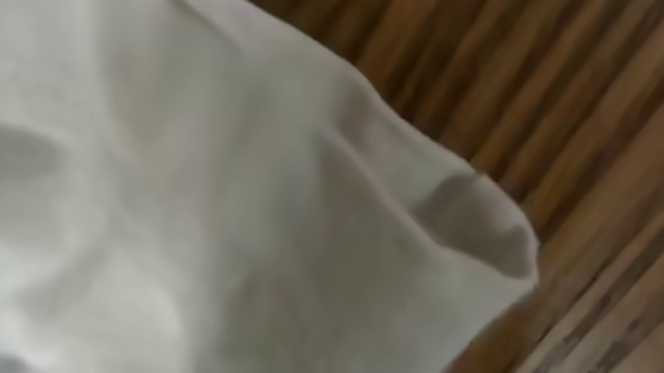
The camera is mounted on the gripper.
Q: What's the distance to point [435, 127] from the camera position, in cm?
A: 7 centimetres
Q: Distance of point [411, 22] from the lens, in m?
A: 0.07 metres
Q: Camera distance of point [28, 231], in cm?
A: 8 centimetres
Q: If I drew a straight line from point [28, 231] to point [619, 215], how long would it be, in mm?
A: 71 millimetres
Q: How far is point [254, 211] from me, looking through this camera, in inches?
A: 3 inches
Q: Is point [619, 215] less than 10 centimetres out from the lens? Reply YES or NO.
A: YES
